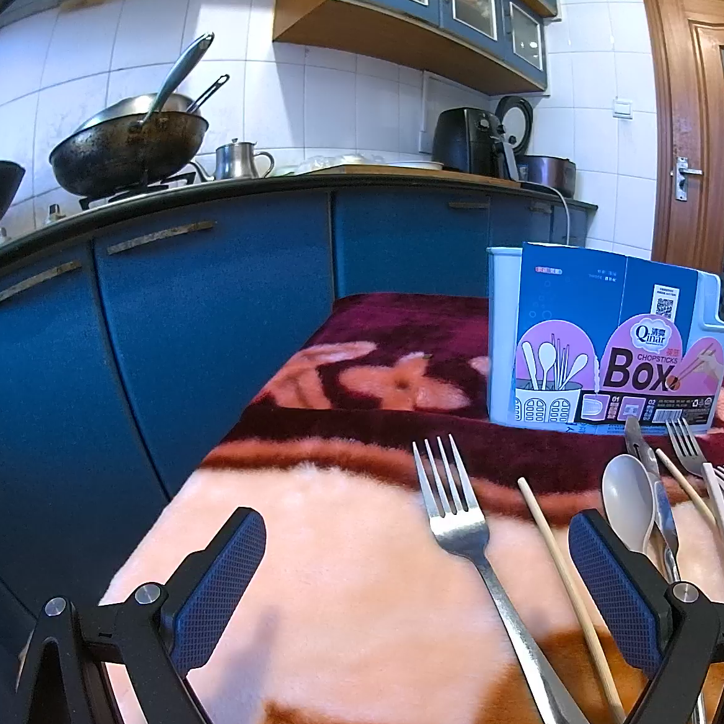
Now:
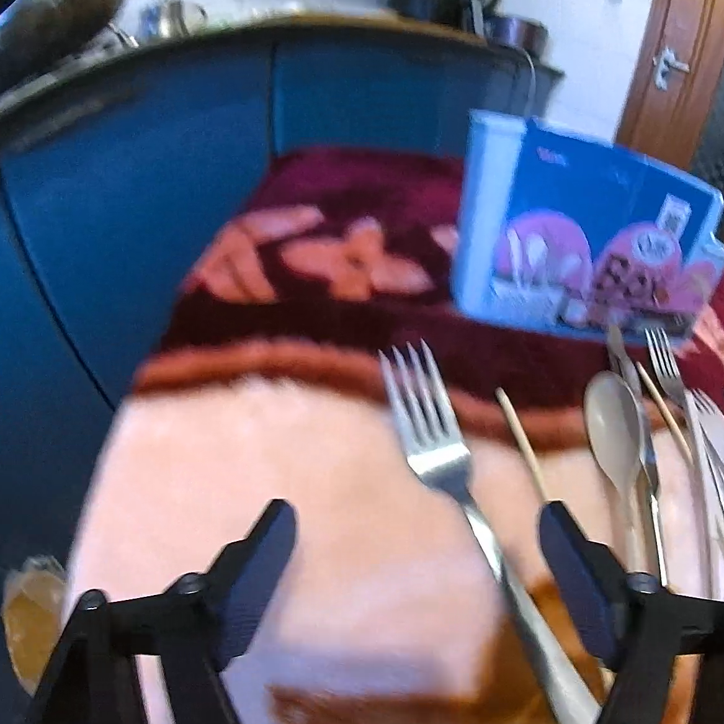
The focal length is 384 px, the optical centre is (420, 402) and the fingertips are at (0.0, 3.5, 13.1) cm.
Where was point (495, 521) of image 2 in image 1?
[508, 581]
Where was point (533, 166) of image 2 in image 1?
[534, 280]
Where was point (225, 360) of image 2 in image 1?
[282, 447]
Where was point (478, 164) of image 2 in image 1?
[493, 288]
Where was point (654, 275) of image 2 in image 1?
[658, 360]
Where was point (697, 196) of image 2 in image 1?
[685, 278]
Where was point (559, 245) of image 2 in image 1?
[566, 347]
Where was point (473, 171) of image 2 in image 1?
[491, 296]
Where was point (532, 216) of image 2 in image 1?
[539, 325]
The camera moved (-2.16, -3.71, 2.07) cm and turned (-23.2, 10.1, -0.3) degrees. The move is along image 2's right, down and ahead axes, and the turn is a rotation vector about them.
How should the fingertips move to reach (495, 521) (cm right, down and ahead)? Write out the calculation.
Same point in image 1: (508, 581)
Lens distortion: too large to triangulate
Depth ≈ 14.7 cm
Right of the camera ≈ 3.0 cm
Down from the camera ≈ 4.8 cm
Offset = (right, down, depth) − fingertips = (3.0, 4.8, 14.7) − (0.0, 3.5, 13.1) = (3.0, 1.3, 1.6) cm
Is that point where the fingertips would close? maybe
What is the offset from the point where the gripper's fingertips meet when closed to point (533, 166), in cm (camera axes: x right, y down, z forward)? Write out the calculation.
Same point in image 1: (534, 280)
Lens distortion: too large to triangulate
Depth ≈ 15.4 cm
Right of the camera ≈ 5.4 cm
Down from the camera ≈ -11.4 cm
Offset = (right, down, depth) − fingertips = (5.4, -11.4, 15.4) − (0.0, 3.5, 13.1) = (5.4, -14.9, 2.3) cm
Is that point where the fingertips would close? no
